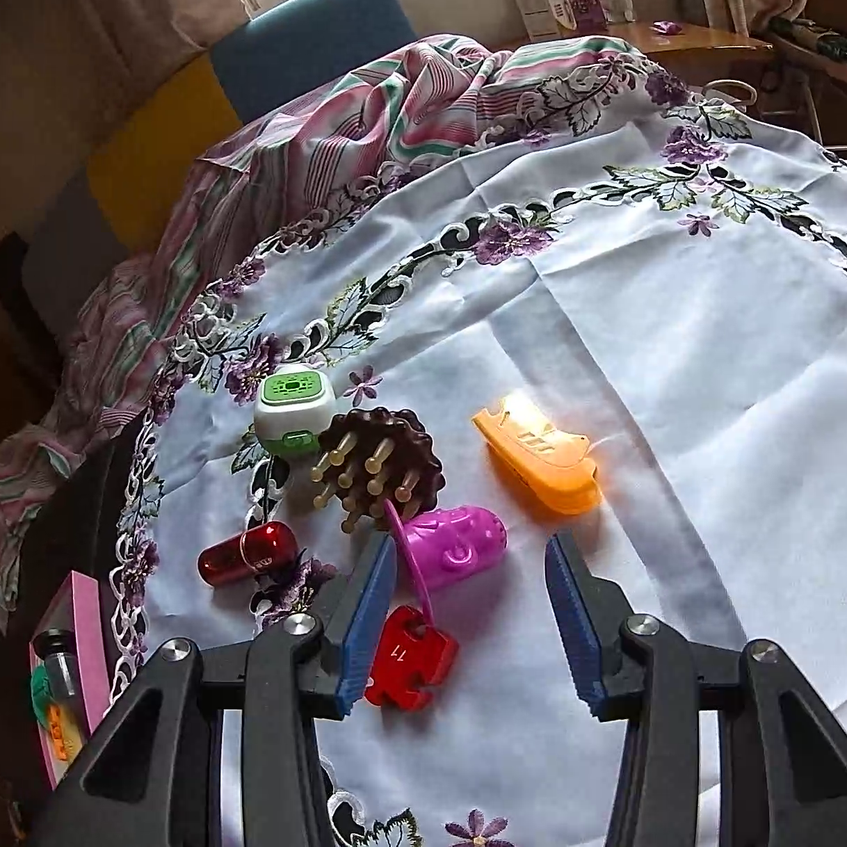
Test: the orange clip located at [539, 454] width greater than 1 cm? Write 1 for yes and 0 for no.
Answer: 1
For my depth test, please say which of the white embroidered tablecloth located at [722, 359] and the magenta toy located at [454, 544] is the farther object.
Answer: That would be the white embroidered tablecloth.
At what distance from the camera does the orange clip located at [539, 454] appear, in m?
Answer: Close to 0.181 m.
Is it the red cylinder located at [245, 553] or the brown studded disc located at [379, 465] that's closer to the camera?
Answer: The brown studded disc is closest.
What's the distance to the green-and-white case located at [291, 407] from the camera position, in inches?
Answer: 8.7 in from the camera.
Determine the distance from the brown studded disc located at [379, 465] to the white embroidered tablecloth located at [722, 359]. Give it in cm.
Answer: They're about 17.9 cm apart.
